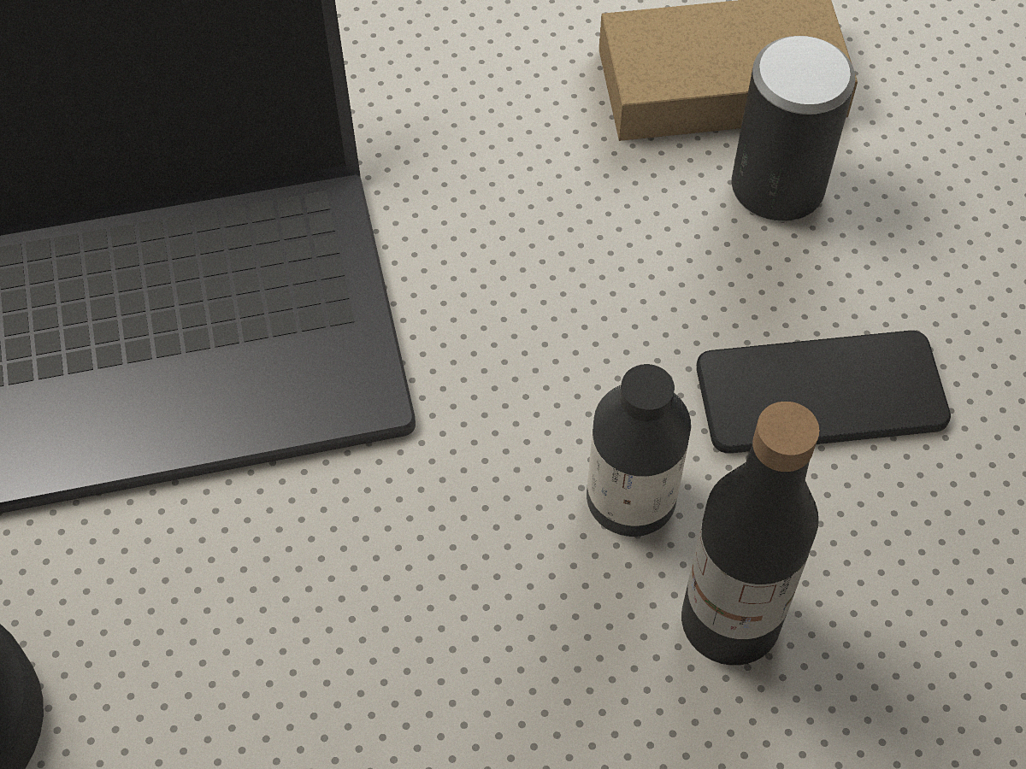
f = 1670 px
(1) Which one is closer to the lens, the box at (698, 61) or the bottle at (754, 542), in this image?
A: the box B: the bottle
Solution: B
(2) Depth check: which is nearer the camera, pixel (728, 704) or pixel (798, 193)?
A: pixel (728, 704) B: pixel (798, 193)
Solution: A
(3) is the camera less than 96 inches away from the can at (792, 127)
A: No B: Yes
Solution: B
(4) In this picture, how far from the camera is the phone at (828, 384)?
A: 42.7 inches B: 21.7 inches
Solution: A
(5) What is the depth value of pixel (938, 378)?
A: 21.4 inches B: 42.8 inches
Solution: B
(6) I'd like the distance from the camera to pixel (487, 472).
A: 82.0 inches B: 41.6 inches
Solution: B
(7) Q: distance between the phone at (828, 384) and pixel (728, 704)?
A: 19.1 inches B: 9.0 inches
Solution: B
